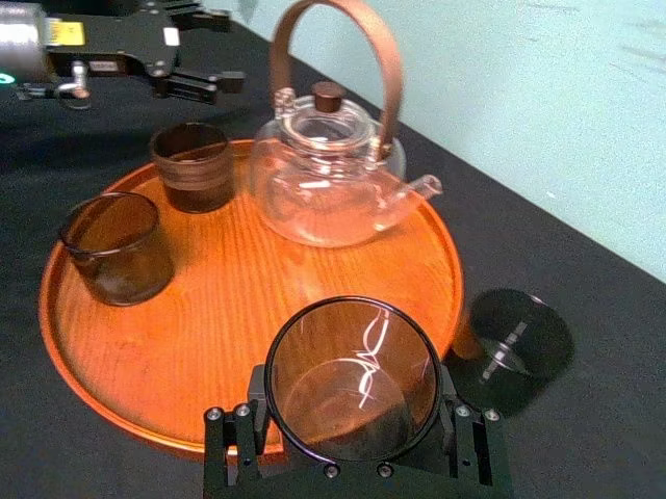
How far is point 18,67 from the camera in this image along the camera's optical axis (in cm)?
31.4

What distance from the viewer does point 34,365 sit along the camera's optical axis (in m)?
0.275

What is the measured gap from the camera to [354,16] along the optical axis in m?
0.260

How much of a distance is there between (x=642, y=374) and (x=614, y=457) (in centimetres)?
7.8

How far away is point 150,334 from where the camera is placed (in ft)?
0.968

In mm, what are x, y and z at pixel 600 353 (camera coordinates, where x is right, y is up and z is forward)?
(204, -76, 312)

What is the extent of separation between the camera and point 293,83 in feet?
2.016

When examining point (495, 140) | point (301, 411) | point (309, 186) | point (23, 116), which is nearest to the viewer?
point (301, 411)

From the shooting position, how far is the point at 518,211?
429 mm

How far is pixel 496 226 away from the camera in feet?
1.348

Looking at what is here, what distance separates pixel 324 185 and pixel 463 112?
0.799 ft

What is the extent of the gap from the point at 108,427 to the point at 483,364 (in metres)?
0.233

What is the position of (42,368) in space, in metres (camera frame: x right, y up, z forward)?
(-0.198, -0.076, 0.274)

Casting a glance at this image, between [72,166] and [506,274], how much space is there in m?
0.453

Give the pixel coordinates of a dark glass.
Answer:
(352, 378)

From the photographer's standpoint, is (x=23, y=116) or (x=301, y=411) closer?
(x=301, y=411)

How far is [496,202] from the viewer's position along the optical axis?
43.9cm

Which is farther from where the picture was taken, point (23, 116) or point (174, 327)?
point (23, 116)
